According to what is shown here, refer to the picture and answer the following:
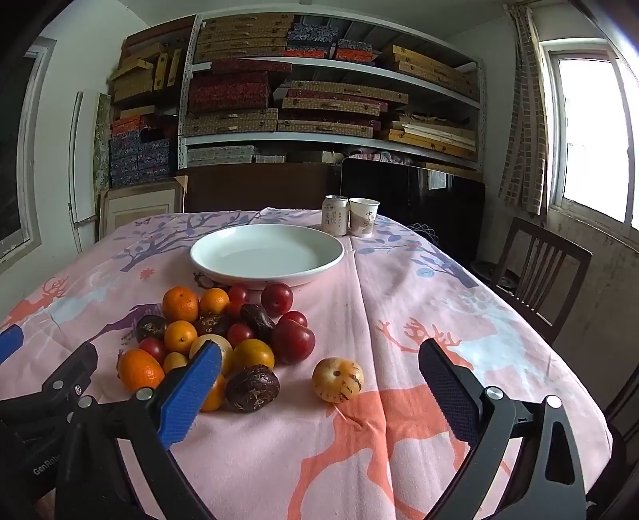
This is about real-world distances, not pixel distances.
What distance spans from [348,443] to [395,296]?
0.226 m

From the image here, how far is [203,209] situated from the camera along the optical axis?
4.011 feet

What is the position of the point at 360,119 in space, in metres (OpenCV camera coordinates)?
(0.221, -0.876, 1.200)

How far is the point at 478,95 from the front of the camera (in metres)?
1.116

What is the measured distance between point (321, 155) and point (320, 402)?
1333 mm

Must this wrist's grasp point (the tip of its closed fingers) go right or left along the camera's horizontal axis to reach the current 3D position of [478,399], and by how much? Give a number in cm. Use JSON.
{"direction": "right", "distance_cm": 5.1}

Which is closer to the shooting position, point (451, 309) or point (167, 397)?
point (167, 397)

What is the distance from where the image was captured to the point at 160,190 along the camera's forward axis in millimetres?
1104

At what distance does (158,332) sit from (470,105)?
1.960m

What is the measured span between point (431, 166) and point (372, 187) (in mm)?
432

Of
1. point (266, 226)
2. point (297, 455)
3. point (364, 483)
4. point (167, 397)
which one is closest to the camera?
point (167, 397)

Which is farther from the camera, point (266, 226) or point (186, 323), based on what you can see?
point (266, 226)

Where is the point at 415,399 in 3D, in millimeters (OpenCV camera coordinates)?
(81, 108, 179)

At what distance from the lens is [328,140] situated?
120.5 cm

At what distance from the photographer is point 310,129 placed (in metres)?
1.162

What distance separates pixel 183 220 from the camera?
0.620 m

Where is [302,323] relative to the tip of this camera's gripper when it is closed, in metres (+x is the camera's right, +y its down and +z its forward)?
(-0.021, 0.015, 0.119)

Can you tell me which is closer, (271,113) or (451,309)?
(451,309)

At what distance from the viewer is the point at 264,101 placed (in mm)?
993

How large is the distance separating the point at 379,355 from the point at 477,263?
141.8 cm

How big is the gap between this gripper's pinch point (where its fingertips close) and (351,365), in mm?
66

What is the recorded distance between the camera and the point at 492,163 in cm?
123.4

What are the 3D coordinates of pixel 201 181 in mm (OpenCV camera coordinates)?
(-664, -504, 1177)

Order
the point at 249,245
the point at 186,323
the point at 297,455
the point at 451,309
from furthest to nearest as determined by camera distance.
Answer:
the point at 249,245 > the point at 451,309 > the point at 186,323 > the point at 297,455

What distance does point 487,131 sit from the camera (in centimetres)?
121.3

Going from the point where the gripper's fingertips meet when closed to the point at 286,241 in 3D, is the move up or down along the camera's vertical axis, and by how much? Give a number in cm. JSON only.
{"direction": "up", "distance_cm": 10.1}

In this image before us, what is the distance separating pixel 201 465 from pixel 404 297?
1.016ft
